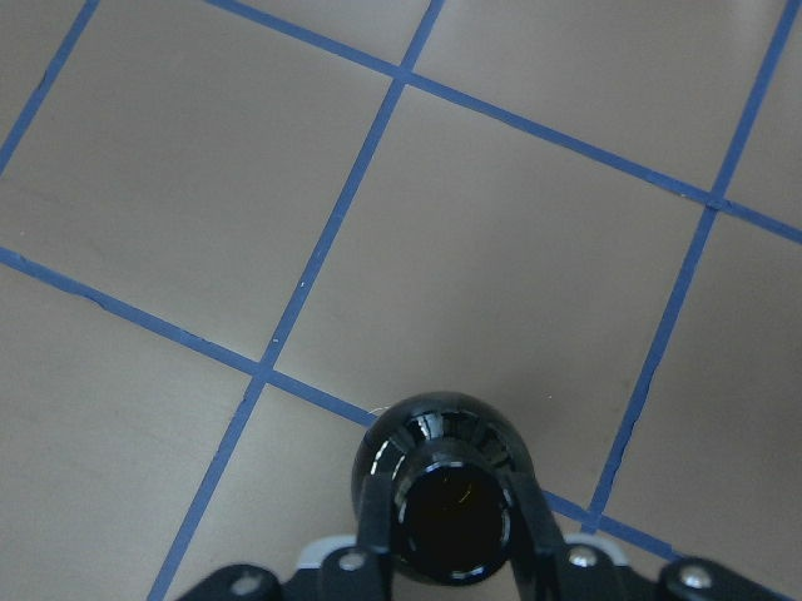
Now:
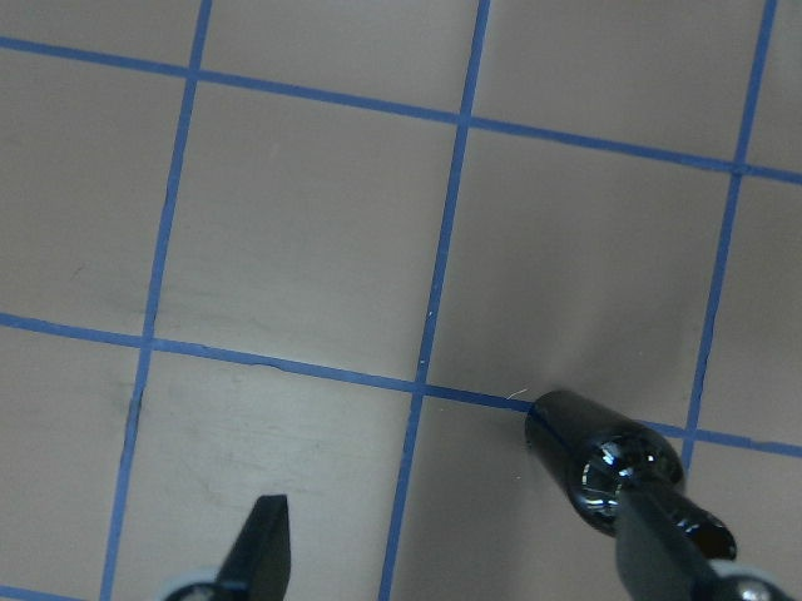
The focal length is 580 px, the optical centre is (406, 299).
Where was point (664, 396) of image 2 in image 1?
[569, 460]
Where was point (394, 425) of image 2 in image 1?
[217, 410]
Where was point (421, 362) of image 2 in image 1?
[274, 341]
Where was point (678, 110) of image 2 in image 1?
[654, 120]
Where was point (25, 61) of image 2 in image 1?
out of view
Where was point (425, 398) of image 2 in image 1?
[266, 386]
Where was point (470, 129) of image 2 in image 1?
[407, 86]
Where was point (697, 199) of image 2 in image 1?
[657, 226]
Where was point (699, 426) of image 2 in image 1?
[607, 511]
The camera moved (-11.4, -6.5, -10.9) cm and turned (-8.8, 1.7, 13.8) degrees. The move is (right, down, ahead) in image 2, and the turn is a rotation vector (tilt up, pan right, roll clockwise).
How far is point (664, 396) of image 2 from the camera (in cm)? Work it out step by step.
Same point in image 1: (569, 460)
Lens distortion: small
Without the rotation = (569, 460) rotated by (8.8, -1.7, -13.8) degrees = (569, 328)
Parallax in x = 569 - 664 = -95 px
Pixels from centre = 569 - 406 = 163 px
Depth = (focal length * move right - pixels from centre * move ahead) / parallax = (580 * (-11.4) - 163 * (-10.9)) / (-95) = (-6612 - (-1776.7)) / (-95) = -4835.3 / (-95) = 50.9 cm
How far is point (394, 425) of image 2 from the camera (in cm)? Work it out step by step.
Same point in image 1: (217, 410)
Lens distortion: small
Without the rotation = (217, 410) rotated by (8.8, -1.7, -13.8) degrees = (224, 364)
Parallax in x = 224 - 394 = -170 px
Pixels from centre = 224 - 406 = -182 px
Depth = (focal length * move right - pixels from centre * move ahead) / parallax = (580 * (-11.4) - (-182) * (-10.9)) / (-170) = (-6612 - 1983.8) / (-170) = -8595.8 / (-170) = 50.6 cm
